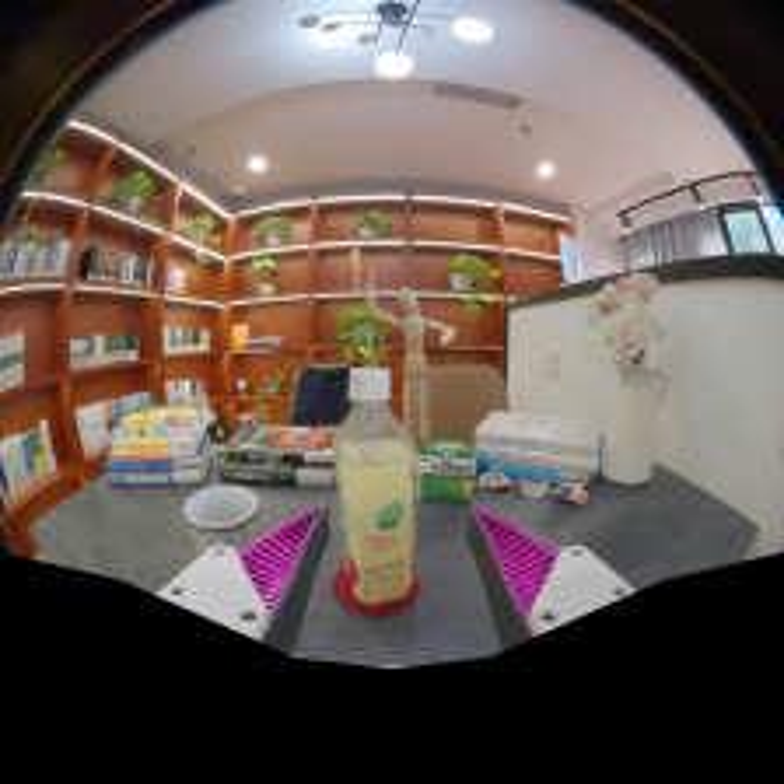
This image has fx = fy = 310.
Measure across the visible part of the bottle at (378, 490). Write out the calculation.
Real size ~ 5.6 cm
Opposite edges: (341, 490), (414, 490)
Size in the image = 414 - 341 = 73 px
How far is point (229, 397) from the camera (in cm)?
236.2
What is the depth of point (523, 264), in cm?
240.8
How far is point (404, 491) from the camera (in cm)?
22.3
